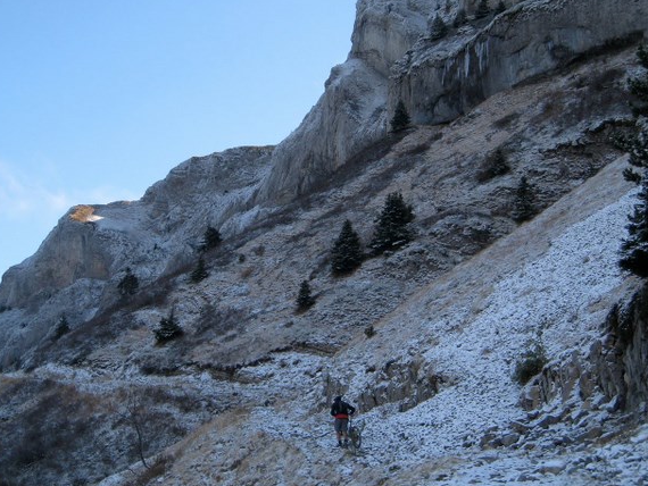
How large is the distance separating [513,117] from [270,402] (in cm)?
3027

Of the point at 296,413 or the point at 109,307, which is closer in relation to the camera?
the point at 296,413

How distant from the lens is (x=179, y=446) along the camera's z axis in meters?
25.4

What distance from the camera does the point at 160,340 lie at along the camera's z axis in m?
41.8

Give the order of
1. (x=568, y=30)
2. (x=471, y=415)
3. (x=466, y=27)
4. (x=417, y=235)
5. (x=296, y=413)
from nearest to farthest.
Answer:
(x=471, y=415) < (x=296, y=413) < (x=417, y=235) < (x=568, y=30) < (x=466, y=27)

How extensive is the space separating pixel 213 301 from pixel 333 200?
46.6ft

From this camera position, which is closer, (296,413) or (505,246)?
(296,413)

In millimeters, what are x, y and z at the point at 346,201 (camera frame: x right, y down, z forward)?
(1630, -3068, 53167)

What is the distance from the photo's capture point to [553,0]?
2112 inches

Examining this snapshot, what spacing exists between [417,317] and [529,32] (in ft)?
117

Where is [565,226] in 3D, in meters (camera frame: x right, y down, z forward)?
(8.54, -0.59, 25.73)

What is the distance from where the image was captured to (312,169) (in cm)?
7234

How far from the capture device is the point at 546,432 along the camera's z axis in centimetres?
1305

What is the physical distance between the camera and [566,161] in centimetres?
4090

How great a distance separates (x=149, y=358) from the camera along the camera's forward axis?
39.8 m

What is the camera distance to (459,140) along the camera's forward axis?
5190 cm

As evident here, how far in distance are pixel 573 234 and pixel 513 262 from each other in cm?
264

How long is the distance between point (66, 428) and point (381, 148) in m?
35.6

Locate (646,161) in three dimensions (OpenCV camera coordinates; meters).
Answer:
(6.35, -1.61, 14.38)

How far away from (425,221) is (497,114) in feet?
49.0

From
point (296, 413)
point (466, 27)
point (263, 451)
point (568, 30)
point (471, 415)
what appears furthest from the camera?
point (466, 27)

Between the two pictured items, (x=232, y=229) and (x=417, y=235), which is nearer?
(x=417, y=235)

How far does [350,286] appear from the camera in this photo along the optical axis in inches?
1474
